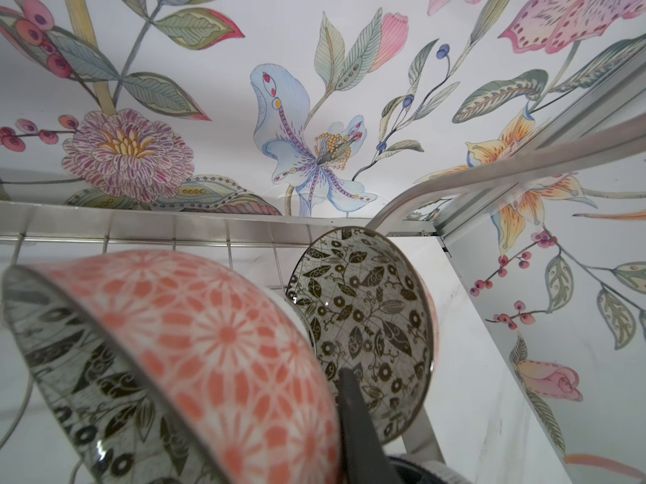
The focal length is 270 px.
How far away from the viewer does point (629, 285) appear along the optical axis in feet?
1.074

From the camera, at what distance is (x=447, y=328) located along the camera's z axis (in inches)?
13.56

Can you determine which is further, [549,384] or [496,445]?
[549,384]

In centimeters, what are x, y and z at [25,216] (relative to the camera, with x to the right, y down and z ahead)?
(-16.4, -1.3, 14.5)

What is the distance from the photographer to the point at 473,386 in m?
0.317

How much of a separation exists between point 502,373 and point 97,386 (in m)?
0.409

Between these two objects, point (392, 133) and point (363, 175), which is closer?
point (392, 133)

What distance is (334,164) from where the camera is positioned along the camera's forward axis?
319 mm

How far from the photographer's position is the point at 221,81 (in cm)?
20.1

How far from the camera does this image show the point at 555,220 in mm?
382

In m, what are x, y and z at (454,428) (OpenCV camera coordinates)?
(0.130, 0.171, 0.277)

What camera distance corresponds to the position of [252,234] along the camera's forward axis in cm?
22.1

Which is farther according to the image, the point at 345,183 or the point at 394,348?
the point at 345,183

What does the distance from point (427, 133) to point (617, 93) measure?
0.705 ft

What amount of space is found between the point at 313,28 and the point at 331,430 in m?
0.226

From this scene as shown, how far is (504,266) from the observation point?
1.430 ft

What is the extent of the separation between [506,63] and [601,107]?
0.156m

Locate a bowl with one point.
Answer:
(192, 356)
